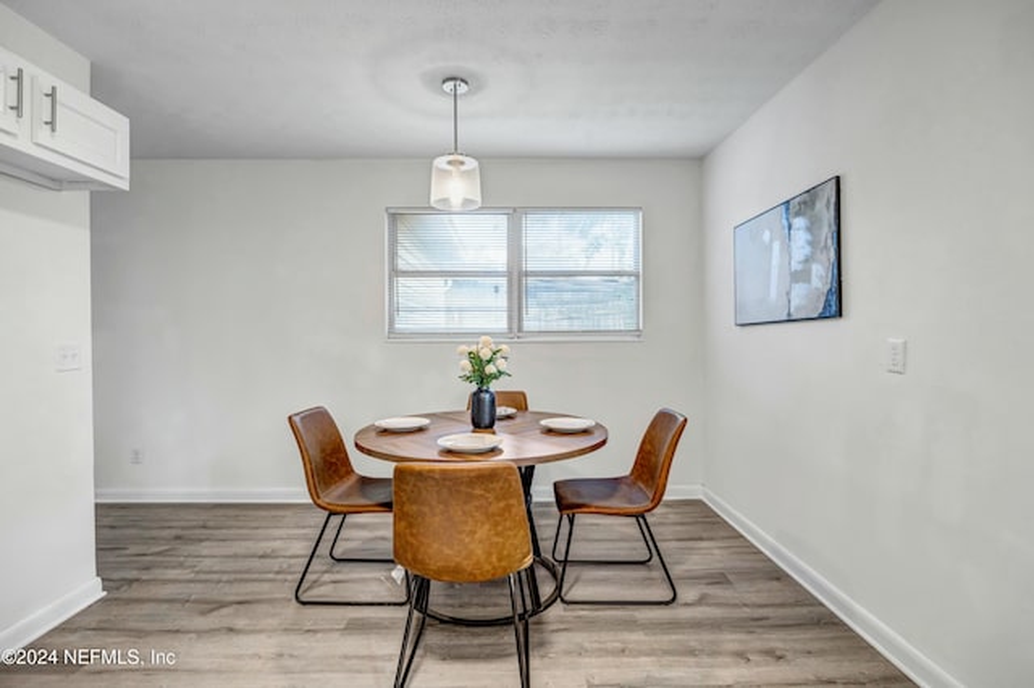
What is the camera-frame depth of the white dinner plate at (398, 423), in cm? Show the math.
Edge pixels: (373, 426), (430, 422)
Physical size across the line of sight ≈ 26.7 cm
Apparent size = √((430 - 373)² + (426 - 422)²) = 57 px
Focal length ≈ 510 px
Distance = focal length · physical size / apparent size = 510 · 26.7 / 57 = 238.9 cm
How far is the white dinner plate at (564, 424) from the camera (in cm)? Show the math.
Edge pixels: (539, 423), (596, 423)
Physical size across the line of sight ≈ 26.5 cm
Apparent size = 596 - 539 = 57 px
Distance = focal length · physical size / apparent size = 510 · 26.5 / 57 = 237.1 cm
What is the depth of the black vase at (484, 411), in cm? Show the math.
Edge pixels: (482, 387), (482, 431)
Physical size across the line of sight ≈ 20.1 cm
Apparent size = 431 - 387 = 44 px
Distance = focal length · physical size / apparent size = 510 · 20.1 / 44 = 233.0 cm
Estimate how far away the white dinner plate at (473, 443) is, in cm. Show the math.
Edge pixels: (437, 443), (501, 443)
Physical size across the line of sight ≈ 24.8 cm
Apparent size = 501 - 437 = 64 px
Distance = focal length · physical size / apparent size = 510 · 24.8 / 64 = 197.6 cm
